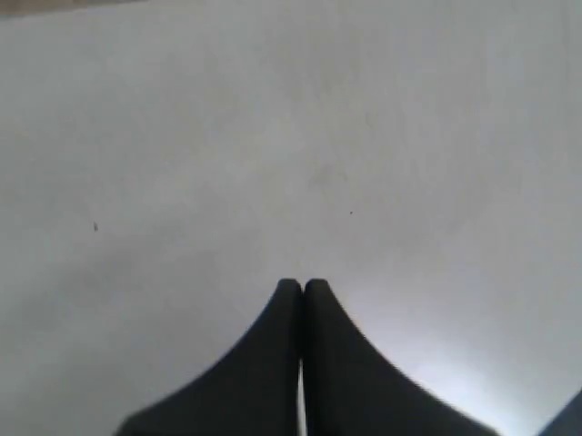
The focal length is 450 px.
Could you figure out which of pixel (x=251, y=342) and pixel (x=292, y=41) is farther away?
pixel (x=292, y=41)

How far away does pixel (x=364, y=118) sit from the point where this was shot? I need it in centimeters.
approximately 22.4 cm

i need the depth for pixel (x=483, y=112)
I need it in centimeters.
approximately 25.8 cm

